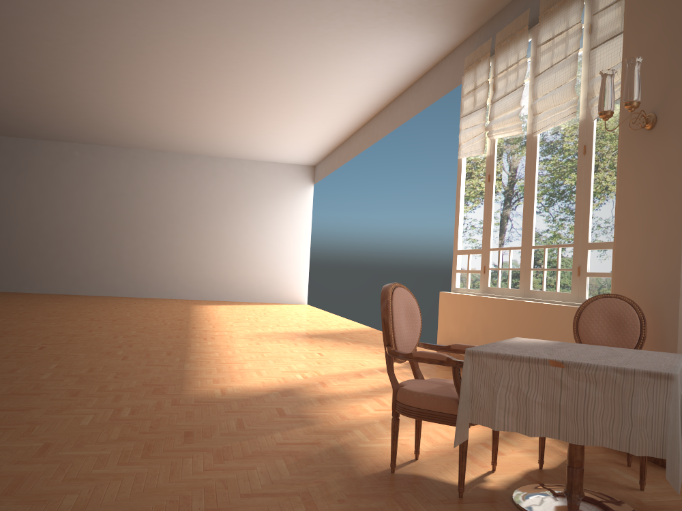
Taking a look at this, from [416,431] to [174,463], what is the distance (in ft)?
4.06

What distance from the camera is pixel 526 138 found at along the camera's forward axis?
591 centimetres

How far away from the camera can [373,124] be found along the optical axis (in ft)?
38.2

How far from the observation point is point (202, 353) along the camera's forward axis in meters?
6.58

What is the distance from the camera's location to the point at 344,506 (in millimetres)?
2493

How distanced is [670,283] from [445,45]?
5.44 metres

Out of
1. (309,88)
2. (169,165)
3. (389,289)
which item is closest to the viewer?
(389,289)

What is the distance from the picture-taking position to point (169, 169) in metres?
16.5

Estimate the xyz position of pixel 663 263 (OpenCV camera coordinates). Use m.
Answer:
(1.80, 0.04, 3.39)

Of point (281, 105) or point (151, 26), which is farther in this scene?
point (281, 105)

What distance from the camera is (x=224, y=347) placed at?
23.5 feet

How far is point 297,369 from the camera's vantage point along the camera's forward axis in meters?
5.88

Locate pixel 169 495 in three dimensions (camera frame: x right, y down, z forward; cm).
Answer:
(-71, 100, 251)

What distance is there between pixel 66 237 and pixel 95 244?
29.5 inches

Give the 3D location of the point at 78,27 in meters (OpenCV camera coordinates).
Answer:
(-3.46, -3.00, 7.98)

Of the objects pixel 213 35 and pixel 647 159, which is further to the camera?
pixel 213 35

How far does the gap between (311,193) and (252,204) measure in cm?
171

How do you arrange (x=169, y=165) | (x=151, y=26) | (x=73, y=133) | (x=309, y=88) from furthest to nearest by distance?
(x=169, y=165)
(x=73, y=133)
(x=309, y=88)
(x=151, y=26)

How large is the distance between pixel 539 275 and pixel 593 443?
3444 millimetres

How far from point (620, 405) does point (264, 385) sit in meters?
3.29

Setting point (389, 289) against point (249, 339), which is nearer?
point (389, 289)

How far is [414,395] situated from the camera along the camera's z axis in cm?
280

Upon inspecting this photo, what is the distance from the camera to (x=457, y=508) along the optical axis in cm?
254
